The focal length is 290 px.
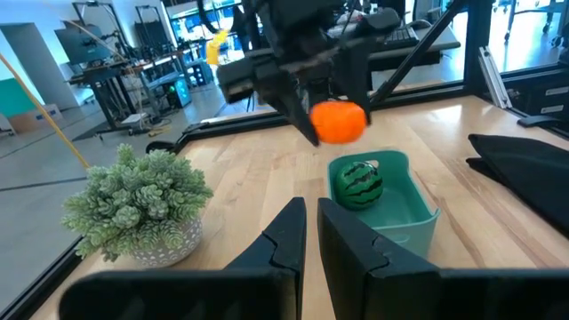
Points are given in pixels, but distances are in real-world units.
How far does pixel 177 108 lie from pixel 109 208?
175.49 inches

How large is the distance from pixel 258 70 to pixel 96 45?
420.7 centimetres

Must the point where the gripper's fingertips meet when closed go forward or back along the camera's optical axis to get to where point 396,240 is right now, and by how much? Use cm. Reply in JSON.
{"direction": "forward", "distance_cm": 15.1}

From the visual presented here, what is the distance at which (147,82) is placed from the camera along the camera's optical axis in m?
3.85

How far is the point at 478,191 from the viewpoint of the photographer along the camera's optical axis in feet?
1.18

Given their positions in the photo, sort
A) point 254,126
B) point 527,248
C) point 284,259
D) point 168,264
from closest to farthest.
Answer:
1. point 284,259
2. point 527,248
3. point 168,264
4. point 254,126

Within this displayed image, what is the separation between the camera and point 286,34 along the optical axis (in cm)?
24.8

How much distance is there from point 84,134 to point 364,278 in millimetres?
5054

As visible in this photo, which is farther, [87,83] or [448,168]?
[87,83]

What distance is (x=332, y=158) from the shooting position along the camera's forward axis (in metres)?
0.52

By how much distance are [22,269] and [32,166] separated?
7.775ft

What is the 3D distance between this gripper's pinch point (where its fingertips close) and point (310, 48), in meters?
0.19

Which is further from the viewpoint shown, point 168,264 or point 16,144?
point 16,144

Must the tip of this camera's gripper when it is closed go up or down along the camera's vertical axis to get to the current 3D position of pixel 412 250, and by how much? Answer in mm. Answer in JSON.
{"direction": "down", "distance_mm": 64}

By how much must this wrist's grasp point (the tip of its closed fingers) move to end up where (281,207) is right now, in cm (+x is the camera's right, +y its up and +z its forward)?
(-1.8, -4.6, 30.7)

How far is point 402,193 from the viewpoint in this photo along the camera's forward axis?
0.37m

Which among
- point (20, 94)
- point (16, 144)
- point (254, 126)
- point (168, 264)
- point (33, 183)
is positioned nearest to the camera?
point (168, 264)

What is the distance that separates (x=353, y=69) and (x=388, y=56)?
2.623 ft

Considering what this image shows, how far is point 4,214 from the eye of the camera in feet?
8.15

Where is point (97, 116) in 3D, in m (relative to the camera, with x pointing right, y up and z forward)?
(-3.052, 0.754, 4.595)

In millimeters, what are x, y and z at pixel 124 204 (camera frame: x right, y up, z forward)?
(-159, -41, 281)

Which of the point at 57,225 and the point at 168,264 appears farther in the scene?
the point at 57,225

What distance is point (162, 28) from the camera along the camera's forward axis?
14.019 feet

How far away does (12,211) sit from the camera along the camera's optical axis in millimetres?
2503

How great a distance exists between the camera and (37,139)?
4453 mm

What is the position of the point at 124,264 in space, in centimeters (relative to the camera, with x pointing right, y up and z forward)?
(-21.1, -13.2, 36.9)

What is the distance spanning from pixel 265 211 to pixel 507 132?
422mm
